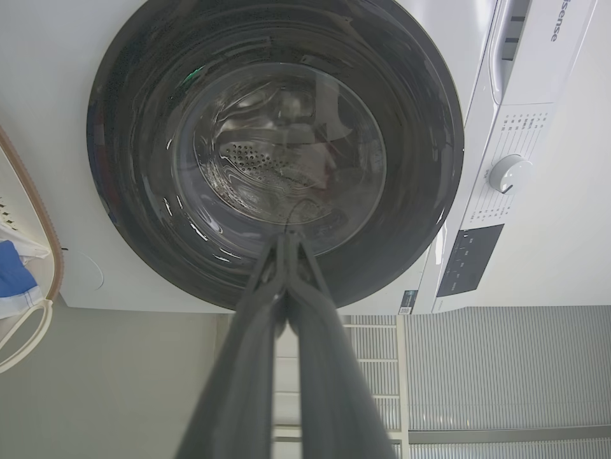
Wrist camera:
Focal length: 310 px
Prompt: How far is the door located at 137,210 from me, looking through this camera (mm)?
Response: Approx. 434 mm.

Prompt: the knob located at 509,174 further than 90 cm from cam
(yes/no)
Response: No.

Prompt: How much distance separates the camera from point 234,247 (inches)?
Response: Approx. 20.8 in.

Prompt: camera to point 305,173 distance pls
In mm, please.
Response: Approx. 490 mm.

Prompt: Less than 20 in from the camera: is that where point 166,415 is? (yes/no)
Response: No.

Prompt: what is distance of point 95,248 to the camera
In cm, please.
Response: Approx. 53.3 cm.

